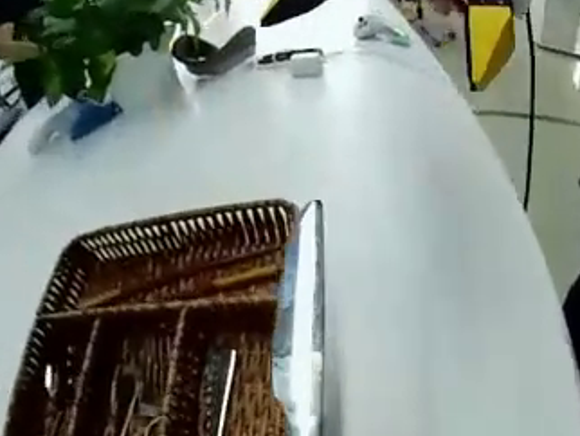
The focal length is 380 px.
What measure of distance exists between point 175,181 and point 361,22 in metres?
0.535

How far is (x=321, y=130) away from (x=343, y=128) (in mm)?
27

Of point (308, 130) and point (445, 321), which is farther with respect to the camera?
point (308, 130)

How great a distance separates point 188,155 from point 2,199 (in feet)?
1.542

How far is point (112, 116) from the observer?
704mm

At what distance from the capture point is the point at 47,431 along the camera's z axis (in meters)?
0.252

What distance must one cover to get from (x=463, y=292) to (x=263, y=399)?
0.595 feet

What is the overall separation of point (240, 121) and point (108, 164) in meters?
0.218

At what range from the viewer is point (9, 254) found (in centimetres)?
47.5

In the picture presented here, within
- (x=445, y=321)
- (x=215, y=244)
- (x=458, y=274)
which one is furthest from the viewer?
(x=215, y=244)

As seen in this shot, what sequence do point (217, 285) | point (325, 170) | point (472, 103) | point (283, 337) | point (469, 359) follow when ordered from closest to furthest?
point (283, 337) < point (469, 359) < point (217, 285) < point (325, 170) < point (472, 103)

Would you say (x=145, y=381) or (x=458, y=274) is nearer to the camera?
(x=145, y=381)

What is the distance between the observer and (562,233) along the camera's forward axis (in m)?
1.146

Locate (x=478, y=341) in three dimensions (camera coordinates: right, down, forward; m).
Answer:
(0.144, 0.086, 0.251)

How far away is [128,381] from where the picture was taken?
0.275 meters

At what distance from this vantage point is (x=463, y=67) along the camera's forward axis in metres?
2.098

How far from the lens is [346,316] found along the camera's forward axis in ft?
0.944

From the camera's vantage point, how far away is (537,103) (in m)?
1.765

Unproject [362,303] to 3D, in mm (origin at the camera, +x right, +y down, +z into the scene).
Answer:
(58, 67, 293)

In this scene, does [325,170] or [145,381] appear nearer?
[145,381]

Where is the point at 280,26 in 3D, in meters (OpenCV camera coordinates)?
(-0.029, -0.509, 0.900)

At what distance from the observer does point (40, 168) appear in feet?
2.160

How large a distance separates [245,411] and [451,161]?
33.9 cm
